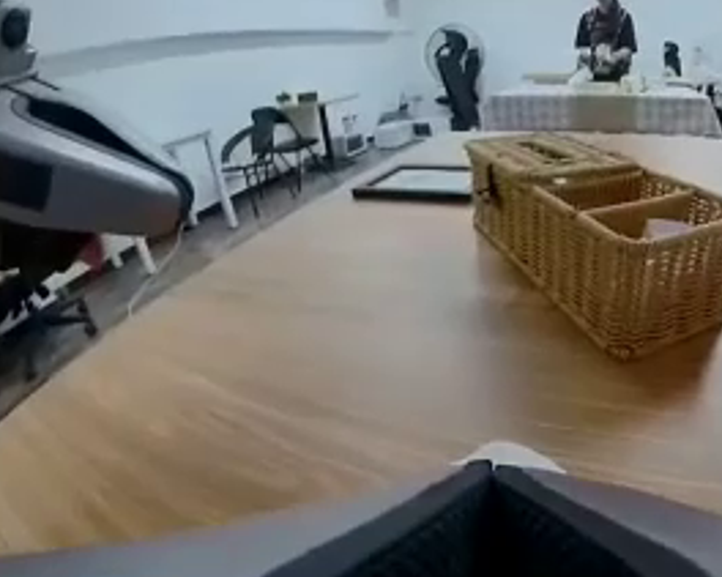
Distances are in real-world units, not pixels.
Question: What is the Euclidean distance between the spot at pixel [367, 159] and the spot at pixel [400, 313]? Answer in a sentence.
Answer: Taking depth into account, the spot at pixel [367, 159] and the spot at pixel [400, 313] are 4.89 m apart.

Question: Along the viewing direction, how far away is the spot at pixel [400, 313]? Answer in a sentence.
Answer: From the lens, the spot at pixel [400, 313] is about 0.37 m away.

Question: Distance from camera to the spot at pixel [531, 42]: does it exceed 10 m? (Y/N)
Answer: N

